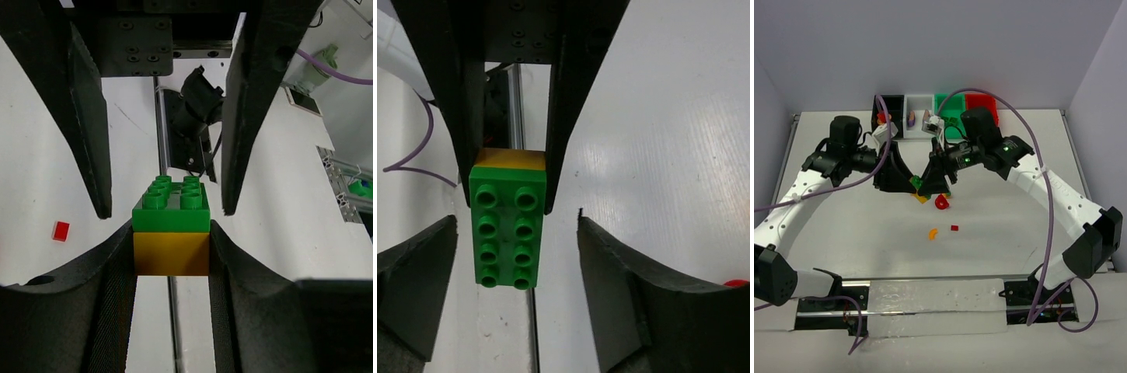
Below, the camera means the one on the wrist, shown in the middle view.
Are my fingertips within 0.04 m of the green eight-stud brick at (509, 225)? yes
